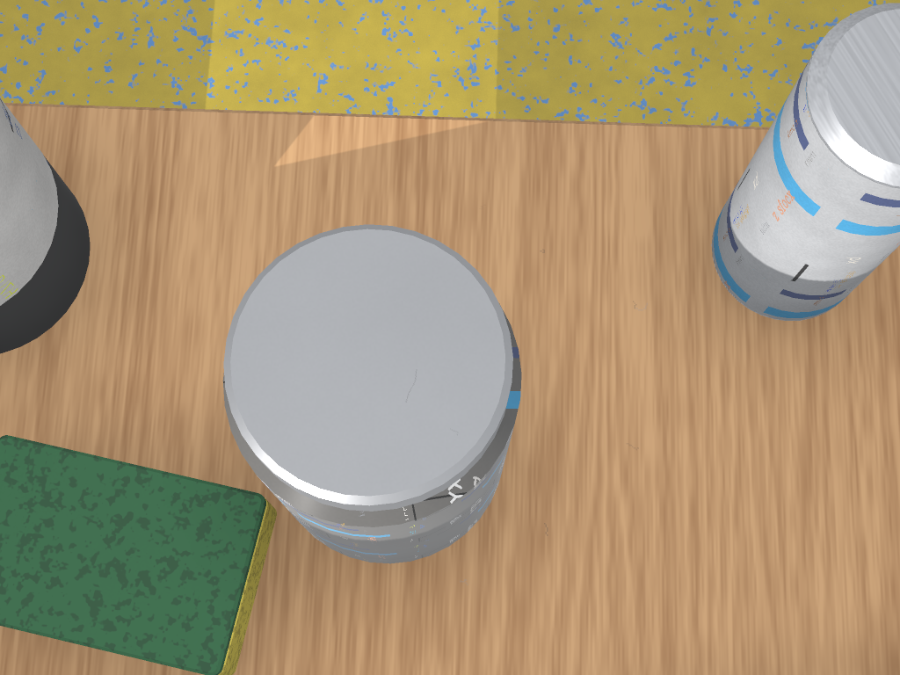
- the can at [821, 179] depth value: 13.8 inches
- pixel [706, 539] depth estimate: 17.3 inches
- point-to-point distance the jar at [374, 389]–the can at [821, 179]: 5.3 inches
- which farther pixel [614, 567] vs pixel [379, 298]: pixel [614, 567]
- the jar at [374, 389] depth: 12.5 inches
- distance camera to pixel [501, 457]: 13.6 inches
- range to pixel [657, 147]: 18.7 inches
